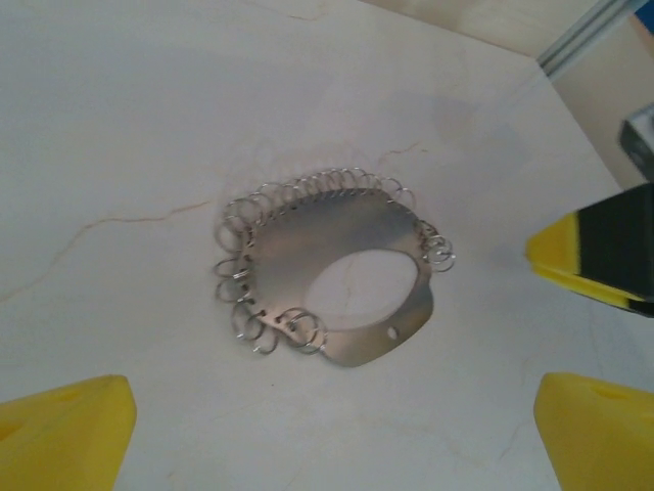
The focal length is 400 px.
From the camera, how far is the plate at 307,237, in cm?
27.4 cm
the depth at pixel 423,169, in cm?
37.8 cm
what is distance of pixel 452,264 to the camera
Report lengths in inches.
13.1 in
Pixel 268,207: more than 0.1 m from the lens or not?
yes
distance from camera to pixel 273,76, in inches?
13.3 in
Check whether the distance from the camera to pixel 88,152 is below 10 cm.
no
